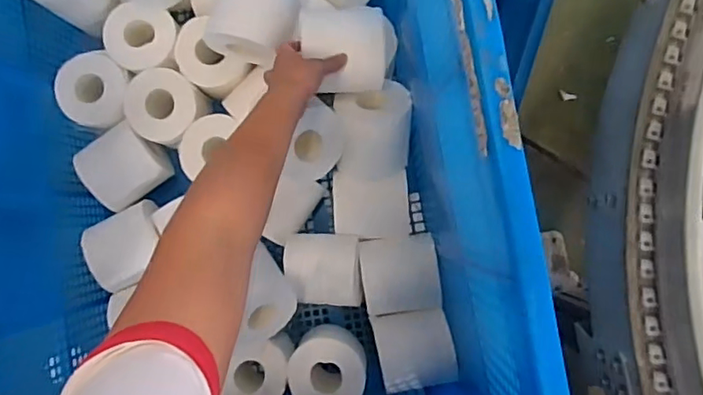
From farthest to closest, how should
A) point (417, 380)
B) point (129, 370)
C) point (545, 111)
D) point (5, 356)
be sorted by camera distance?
1. point (545, 111)
2. point (417, 380)
3. point (5, 356)
4. point (129, 370)

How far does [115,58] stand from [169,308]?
1.851ft

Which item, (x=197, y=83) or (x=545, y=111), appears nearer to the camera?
(x=197, y=83)

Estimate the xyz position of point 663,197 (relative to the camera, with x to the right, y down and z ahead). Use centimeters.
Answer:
(32.0, -0.1, 59.1)

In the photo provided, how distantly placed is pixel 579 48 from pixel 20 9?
123.6 cm

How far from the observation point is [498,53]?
0.389m

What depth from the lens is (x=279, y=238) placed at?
818 millimetres

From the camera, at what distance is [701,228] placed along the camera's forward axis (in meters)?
0.532

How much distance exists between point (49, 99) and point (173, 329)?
603 mm

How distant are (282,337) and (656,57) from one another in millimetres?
617

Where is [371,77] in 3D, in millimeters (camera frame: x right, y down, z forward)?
(24, -152, 700)

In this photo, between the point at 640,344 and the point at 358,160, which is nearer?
the point at 640,344

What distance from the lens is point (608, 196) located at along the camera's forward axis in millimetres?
653

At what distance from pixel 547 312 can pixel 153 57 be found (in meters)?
0.666

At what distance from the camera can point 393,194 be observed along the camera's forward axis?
795mm

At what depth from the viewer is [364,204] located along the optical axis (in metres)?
0.794

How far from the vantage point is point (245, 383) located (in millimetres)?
780

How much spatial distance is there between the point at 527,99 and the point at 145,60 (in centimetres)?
99.3

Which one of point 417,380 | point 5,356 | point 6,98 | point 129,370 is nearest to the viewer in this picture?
point 129,370

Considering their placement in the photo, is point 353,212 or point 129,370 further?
point 353,212

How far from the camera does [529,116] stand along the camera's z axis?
4.719ft

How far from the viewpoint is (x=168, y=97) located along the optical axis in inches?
31.02

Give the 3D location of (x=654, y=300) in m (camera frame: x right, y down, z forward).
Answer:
(0.314, 0.106, 0.600)
